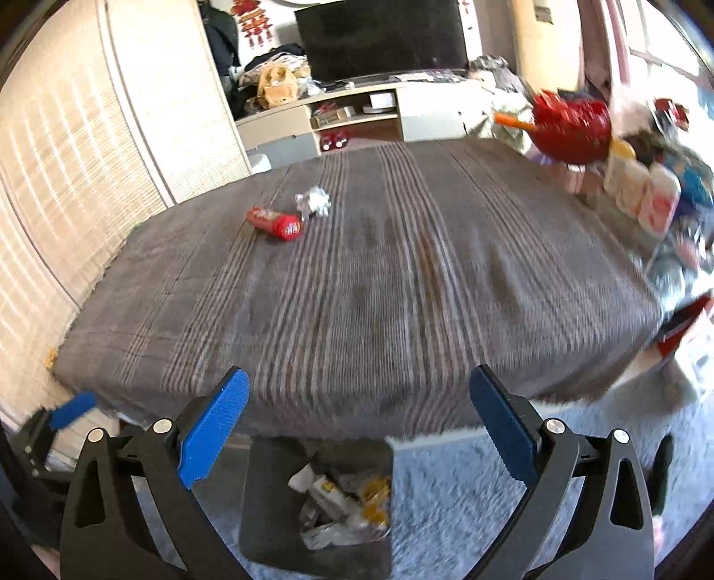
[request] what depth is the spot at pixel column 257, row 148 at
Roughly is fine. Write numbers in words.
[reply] Fifty-five inches
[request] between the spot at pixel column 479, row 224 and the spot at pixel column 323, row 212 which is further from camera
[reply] The spot at pixel column 323, row 212
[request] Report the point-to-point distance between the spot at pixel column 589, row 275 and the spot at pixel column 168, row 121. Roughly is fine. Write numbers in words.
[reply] Forty-four inches
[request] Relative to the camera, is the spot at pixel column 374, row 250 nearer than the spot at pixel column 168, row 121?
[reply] Yes
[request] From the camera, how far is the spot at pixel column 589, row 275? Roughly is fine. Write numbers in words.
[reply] Eight inches
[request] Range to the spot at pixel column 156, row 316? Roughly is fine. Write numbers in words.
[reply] Twelve inches
